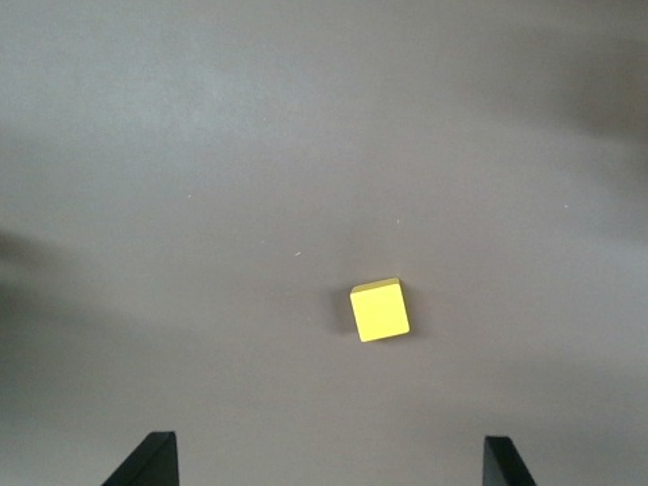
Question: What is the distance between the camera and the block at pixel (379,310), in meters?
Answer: Approximately 0.51 meters.

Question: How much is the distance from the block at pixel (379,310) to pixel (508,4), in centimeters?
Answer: It's about 33 centimeters.

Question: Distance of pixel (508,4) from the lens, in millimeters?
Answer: Somewhere near 514 millimeters.

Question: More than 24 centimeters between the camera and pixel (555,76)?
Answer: Yes

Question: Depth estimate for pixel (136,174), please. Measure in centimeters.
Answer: That's 58 centimeters.

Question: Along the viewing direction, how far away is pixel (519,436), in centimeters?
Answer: Around 54 centimeters.

